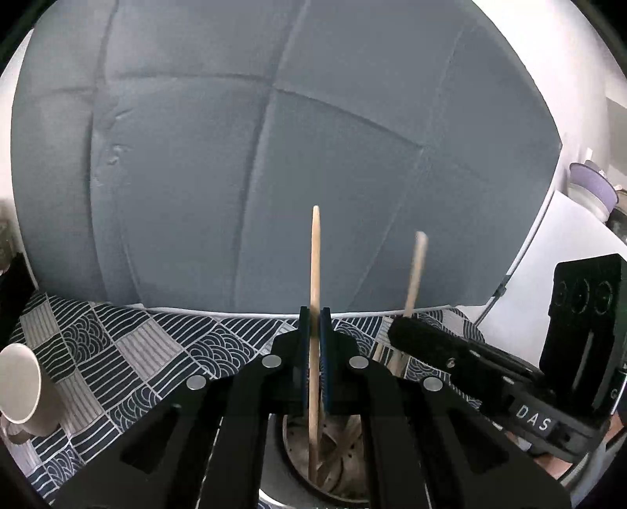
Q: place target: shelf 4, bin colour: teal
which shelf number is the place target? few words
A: Shelf 4
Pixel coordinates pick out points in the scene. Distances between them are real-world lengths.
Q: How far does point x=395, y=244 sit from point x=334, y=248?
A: Roughly 10.4 centimeters
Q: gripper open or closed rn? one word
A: Closed
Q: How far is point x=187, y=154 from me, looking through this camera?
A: Roughly 20.6 centimeters
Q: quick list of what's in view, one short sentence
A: A black gripper, thin wooden sticks in a metal holder, a white cup, a patterned cloth, a big grey panel, a second black device marked DAS and some bowls.
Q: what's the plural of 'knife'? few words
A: It's 'knives'
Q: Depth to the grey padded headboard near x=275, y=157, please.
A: Roughly 23.6 centimeters
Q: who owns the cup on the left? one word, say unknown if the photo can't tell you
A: Unknown
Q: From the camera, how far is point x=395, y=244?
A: Roughly 35.9 centimeters
